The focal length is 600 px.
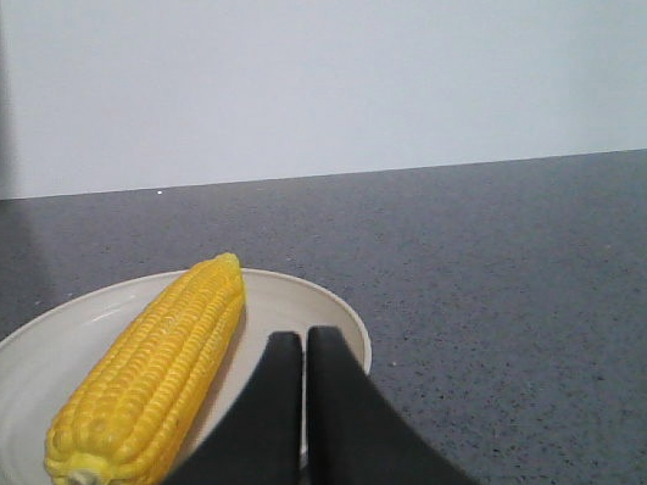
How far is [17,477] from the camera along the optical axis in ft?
0.785

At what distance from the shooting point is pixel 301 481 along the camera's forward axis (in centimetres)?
9.7

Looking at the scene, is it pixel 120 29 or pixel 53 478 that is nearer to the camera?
pixel 53 478

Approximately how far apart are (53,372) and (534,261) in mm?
323

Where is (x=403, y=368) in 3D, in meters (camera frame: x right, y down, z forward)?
(0.043, 0.067, 0.326)

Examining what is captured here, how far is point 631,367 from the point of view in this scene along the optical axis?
1.052 feet

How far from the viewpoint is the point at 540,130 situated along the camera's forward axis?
0.685m

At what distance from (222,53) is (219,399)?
43.1 centimetres

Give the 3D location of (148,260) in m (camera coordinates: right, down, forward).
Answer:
(-0.139, 0.014, 0.475)

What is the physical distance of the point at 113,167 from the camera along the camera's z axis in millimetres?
664

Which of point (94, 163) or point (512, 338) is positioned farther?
point (94, 163)

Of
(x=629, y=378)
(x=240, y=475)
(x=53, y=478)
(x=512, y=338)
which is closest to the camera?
(x=240, y=475)

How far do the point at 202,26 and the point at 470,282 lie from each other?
392 millimetres

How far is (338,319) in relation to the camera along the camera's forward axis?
33.4cm

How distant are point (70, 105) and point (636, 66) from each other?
24.16 inches

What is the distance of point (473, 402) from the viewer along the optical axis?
298 millimetres

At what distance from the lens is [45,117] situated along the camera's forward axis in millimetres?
638

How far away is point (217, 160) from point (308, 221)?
0.185m

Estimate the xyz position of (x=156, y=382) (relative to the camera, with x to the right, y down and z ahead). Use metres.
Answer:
(-0.069, 0.058, 0.251)

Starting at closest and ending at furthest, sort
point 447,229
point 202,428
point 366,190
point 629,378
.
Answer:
point 202,428 < point 629,378 < point 447,229 < point 366,190

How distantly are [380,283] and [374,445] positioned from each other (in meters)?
0.342

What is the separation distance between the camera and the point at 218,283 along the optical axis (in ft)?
1.090
